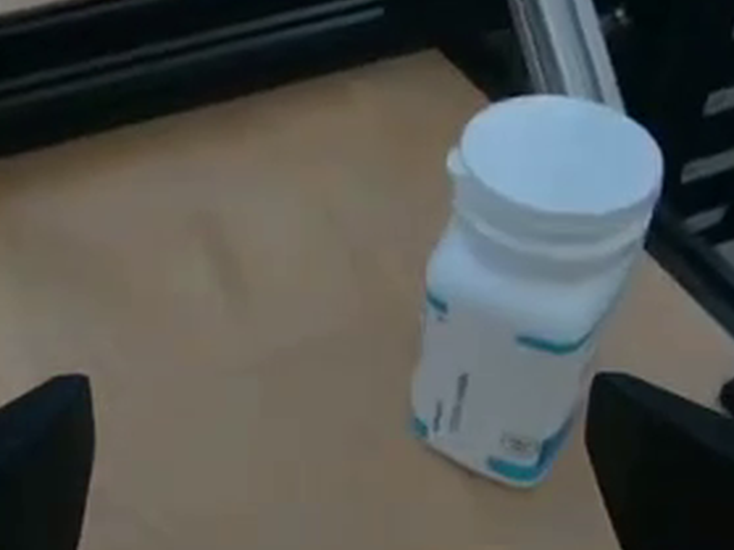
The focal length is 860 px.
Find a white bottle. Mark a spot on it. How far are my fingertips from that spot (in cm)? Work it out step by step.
Where the fingertips would meet: pixel (344, 417), depth ≈ 11.0 cm
White bottle: pixel (553, 164), depth ≈ 16.0 cm
Forward = object depth - fingertip depth = 16.0 - 11.0 = 5.0 cm
Right of the fingertips ≈ 4.4 cm
Down from the fingertips ≈ -3.9 cm
Straight-line distance = √(forward² + right² + down²) = √(5.0² + 4.4² + (-3.9)²) = 7.7 cm
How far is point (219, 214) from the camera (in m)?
0.284
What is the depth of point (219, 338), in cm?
24.5
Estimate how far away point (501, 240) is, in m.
0.162
